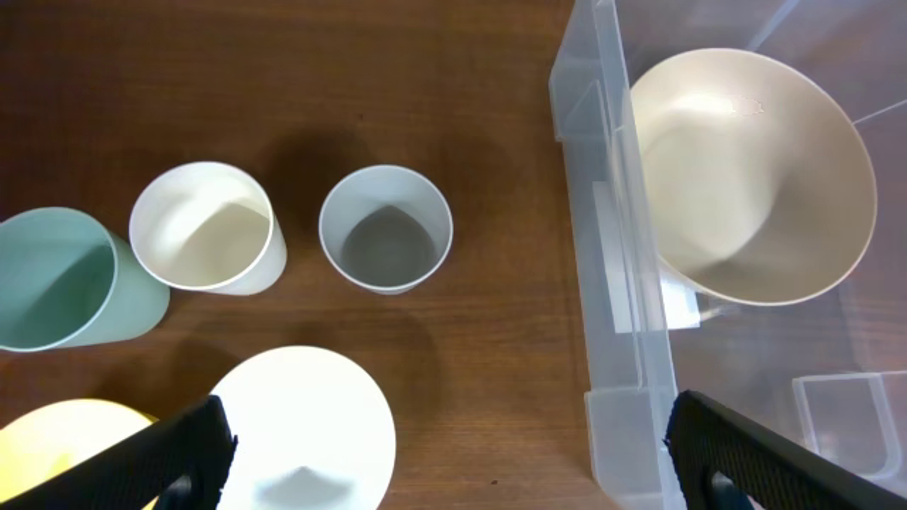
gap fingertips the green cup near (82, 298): 331mm
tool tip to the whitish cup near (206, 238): 288mm
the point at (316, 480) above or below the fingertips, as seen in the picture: below
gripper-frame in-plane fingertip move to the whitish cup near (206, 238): 174mm to the left and 58mm down
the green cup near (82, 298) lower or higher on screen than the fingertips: higher
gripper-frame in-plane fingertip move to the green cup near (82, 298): 253mm to the left and 89mm down
